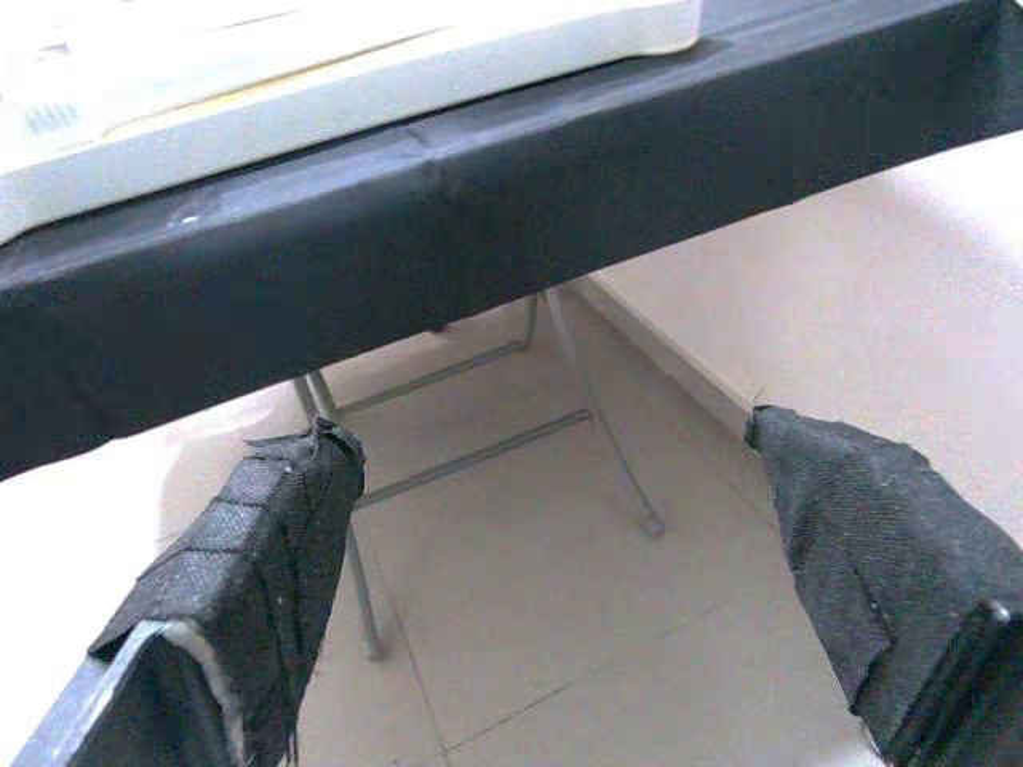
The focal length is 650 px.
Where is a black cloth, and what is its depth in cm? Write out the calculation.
Pixel: (485, 206)
Opposite edges: (463, 106), (528, 293)
Size in pixels = sqrt((528 - 463)^2 + (293 - 106)^2) = 198 px
Actual size ≈ 13.3 cm
Depth = focal length * actual size / size in pixels = 650 * 13.3 / 198 = 43.7 cm
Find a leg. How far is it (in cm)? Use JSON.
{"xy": [651, 523], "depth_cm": 99.9}
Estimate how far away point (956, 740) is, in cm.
6.4
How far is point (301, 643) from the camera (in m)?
0.079
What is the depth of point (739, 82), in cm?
41.7
